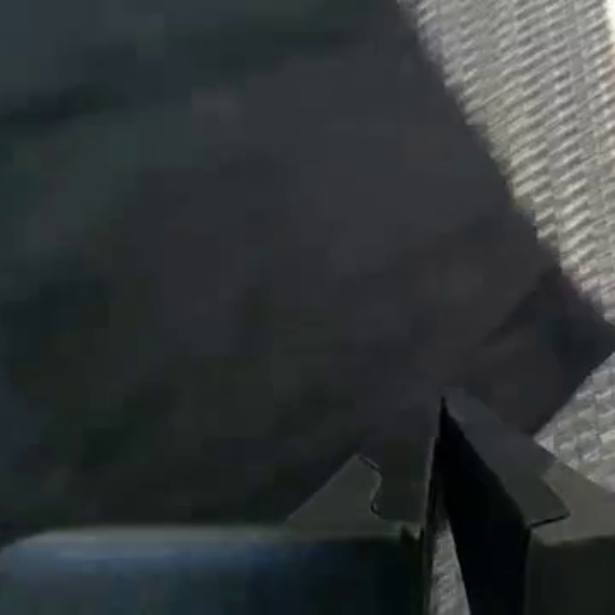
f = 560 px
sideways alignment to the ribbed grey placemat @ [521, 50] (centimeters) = right by 3.1
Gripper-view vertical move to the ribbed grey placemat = up
